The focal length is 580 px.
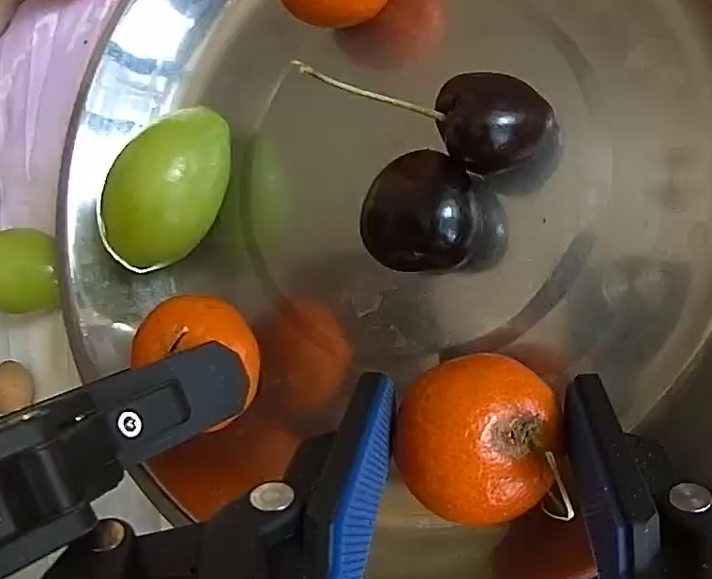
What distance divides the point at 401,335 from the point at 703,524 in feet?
0.33

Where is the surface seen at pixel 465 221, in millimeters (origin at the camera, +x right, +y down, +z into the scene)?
(25, -15, 128)

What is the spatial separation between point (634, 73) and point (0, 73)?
33.2cm

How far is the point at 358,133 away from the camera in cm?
16.5

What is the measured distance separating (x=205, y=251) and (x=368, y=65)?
8.0 cm

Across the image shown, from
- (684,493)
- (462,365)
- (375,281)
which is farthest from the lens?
(375,281)

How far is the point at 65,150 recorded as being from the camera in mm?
186

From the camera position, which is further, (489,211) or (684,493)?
(489,211)

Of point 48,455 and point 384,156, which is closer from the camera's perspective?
point 48,455

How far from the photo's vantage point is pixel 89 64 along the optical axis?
183mm

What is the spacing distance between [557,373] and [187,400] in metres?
0.09

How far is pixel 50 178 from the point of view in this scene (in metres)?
0.24

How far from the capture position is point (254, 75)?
0.18m

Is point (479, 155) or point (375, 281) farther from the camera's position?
point (375, 281)

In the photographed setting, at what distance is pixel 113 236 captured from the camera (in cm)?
17.0

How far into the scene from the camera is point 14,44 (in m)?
0.27

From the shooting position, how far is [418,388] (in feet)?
0.38

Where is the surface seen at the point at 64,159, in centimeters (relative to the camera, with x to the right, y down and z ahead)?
(-10.7, -4.3, 18.5)

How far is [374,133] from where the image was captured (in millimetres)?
163

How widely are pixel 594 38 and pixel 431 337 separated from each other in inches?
3.60

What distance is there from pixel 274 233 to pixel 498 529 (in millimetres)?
107

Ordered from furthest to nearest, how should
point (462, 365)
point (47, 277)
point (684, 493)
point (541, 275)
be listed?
point (47, 277) → point (541, 275) → point (462, 365) → point (684, 493)

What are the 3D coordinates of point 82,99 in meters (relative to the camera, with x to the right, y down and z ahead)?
(-0.102, -0.064, 0.183)
